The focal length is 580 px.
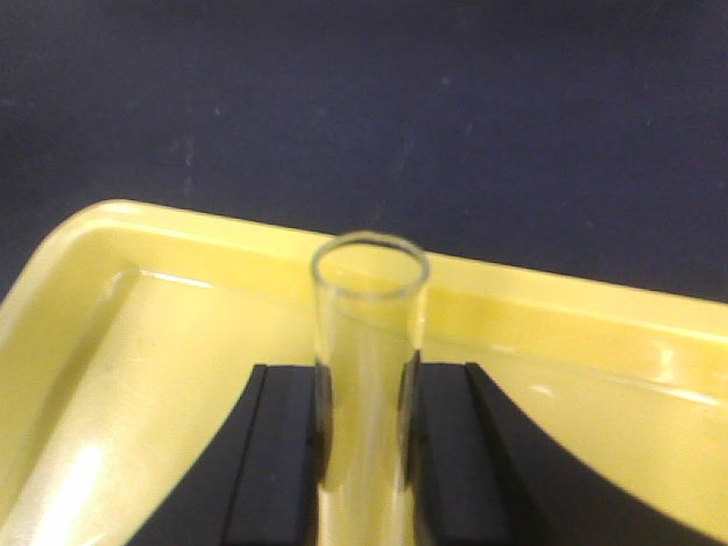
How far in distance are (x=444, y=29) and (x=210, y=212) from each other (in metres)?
0.168

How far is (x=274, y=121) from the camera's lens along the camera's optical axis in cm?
32.3

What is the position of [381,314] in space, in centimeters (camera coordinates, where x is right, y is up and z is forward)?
(0.3, -0.7, 9.8)

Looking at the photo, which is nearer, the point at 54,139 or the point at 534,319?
the point at 534,319

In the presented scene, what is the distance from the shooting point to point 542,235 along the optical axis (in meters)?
0.251

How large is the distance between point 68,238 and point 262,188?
0.316ft

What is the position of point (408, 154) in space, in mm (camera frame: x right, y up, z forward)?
(23, 61, 291)

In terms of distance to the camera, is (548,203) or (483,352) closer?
(483,352)

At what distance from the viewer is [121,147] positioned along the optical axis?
1.125 ft

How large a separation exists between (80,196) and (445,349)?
0.232 m

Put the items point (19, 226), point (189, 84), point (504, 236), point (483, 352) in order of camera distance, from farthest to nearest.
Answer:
point (189, 84)
point (19, 226)
point (504, 236)
point (483, 352)

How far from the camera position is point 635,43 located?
29.0cm

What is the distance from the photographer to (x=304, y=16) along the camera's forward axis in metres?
0.360

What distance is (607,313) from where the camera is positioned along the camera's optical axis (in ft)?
0.658

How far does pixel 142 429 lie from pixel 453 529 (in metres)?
0.219

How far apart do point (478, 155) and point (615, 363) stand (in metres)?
0.119

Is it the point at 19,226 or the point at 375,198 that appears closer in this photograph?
the point at 375,198

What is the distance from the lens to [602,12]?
0.999 ft

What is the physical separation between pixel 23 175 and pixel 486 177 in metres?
0.279

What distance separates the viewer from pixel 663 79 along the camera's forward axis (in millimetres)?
277

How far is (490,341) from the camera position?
0.228 m

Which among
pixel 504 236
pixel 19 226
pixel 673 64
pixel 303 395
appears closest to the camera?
pixel 303 395

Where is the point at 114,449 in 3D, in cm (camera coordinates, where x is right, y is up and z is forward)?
(-10.9, -7.7, 25.6)
